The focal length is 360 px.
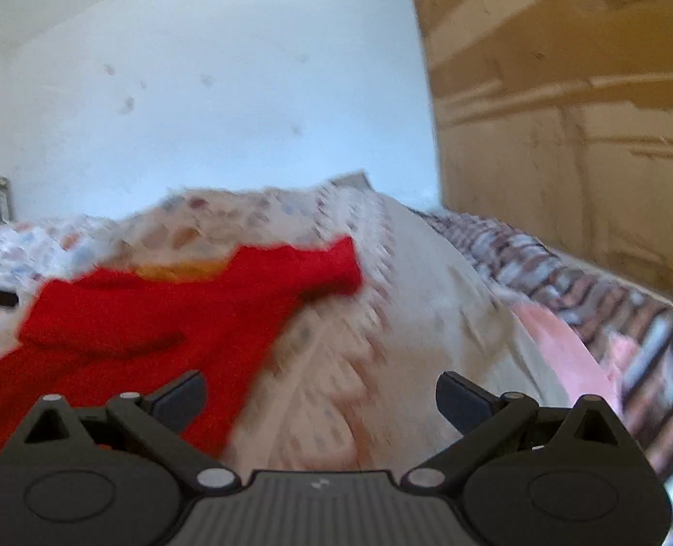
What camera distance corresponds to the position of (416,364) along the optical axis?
8.75 inches

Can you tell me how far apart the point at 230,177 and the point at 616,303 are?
150.9 centimetres

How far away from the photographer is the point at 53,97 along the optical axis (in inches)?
50.76

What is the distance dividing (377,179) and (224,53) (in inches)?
36.17

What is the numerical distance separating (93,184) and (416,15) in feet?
5.779

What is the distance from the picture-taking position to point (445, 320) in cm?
29.7

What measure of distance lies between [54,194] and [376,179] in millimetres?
1666

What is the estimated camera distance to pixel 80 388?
0.650 ft

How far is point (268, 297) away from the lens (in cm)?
33.7

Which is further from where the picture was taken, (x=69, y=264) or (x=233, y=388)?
(x=69, y=264)

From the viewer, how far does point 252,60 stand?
137.3 cm

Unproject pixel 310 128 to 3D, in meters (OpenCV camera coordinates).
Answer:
(-0.111, -0.630, 1.477)

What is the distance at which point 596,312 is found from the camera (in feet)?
1.012

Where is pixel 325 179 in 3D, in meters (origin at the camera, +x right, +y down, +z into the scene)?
(-0.046, -0.412, 1.540)

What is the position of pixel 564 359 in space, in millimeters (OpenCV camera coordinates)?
(177, 65, 231)

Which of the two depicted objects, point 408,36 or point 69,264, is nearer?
point 69,264

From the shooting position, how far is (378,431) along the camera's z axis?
0.163 m

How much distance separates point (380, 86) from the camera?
56.76 inches

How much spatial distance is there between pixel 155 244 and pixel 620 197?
901mm

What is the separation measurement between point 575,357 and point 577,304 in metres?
0.141

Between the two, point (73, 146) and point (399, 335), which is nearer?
point (399, 335)

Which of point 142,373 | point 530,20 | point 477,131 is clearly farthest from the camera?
point 477,131

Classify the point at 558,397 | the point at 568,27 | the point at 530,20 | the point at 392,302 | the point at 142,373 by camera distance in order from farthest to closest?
the point at 530,20
the point at 568,27
the point at 392,302
the point at 142,373
the point at 558,397
